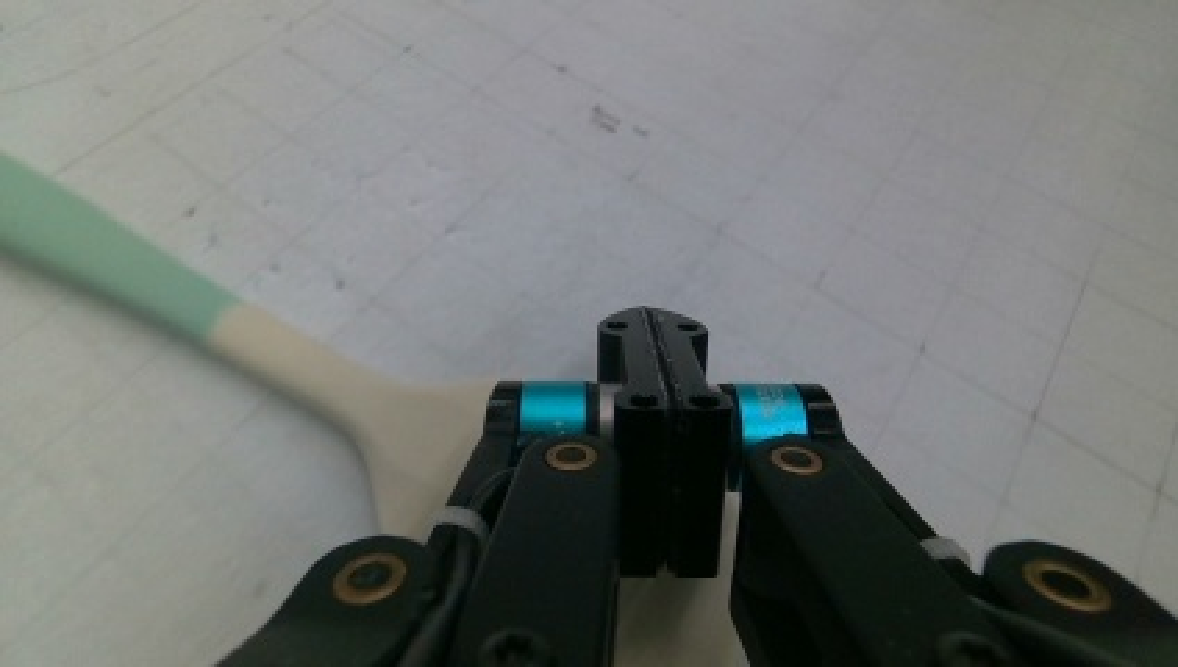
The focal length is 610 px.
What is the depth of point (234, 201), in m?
0.132
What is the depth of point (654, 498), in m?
0.077
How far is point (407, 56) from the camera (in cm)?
15.5
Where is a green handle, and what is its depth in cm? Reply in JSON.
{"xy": [59, 232], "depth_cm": 12.6}
